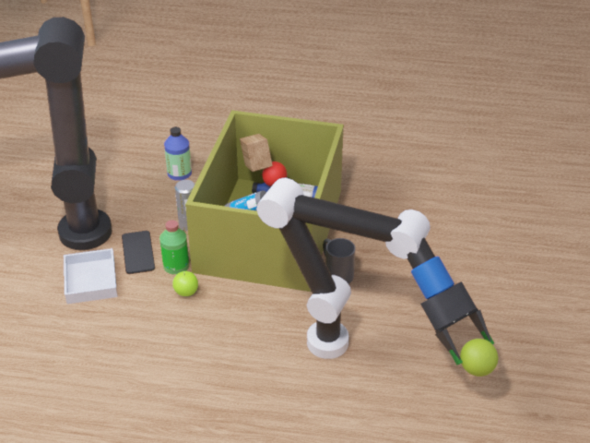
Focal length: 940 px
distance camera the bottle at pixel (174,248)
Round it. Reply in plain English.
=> Roughly 2.3 metres from the viewpoint.
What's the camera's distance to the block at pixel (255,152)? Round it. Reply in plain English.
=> Maybe 2.4 metres.
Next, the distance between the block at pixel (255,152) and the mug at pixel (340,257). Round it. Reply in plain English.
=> Somewhere around 0.4 metres.
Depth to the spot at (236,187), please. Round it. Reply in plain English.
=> 2.6 metres, roughly.
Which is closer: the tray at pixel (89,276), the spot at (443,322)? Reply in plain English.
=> I'd say the spot at (443,322).
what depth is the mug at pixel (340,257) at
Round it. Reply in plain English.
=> It's roughly 2.2 metres from the lens.
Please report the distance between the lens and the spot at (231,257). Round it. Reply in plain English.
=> It's about 2.3 metres away.
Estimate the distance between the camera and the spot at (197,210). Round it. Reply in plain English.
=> Estimated at 2.2 metres.
